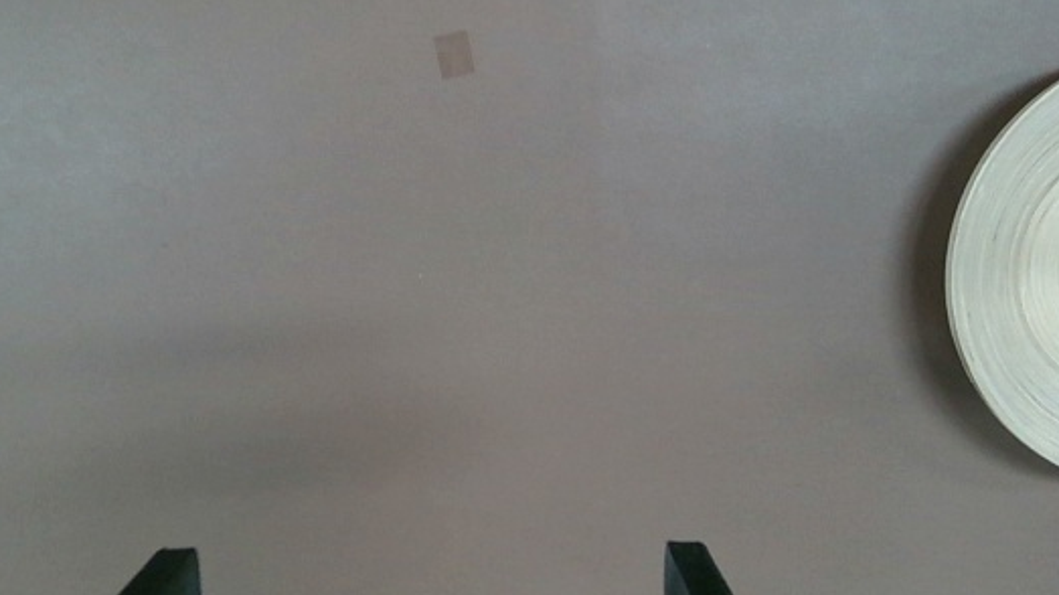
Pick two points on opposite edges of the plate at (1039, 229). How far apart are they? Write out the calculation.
Real size ~ 23.5 cm
Opposite edges: (1036, 100), (1036, 450)
Size in pixels = 450 - 100 = 350 px
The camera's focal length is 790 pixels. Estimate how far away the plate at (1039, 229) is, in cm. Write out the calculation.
Distance from the camera = focal length * real size / size in pixels = 790 * 23.5 / 350 = 53.0 cm
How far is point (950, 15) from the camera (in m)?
0.530
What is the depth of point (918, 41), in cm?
53.2
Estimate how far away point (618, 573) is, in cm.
58.2
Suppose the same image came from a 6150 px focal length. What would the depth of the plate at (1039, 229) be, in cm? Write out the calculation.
Distance from the camera = focal length * real size / size in pixels = 6150 * 23.5 / 350 = 412.9 cm
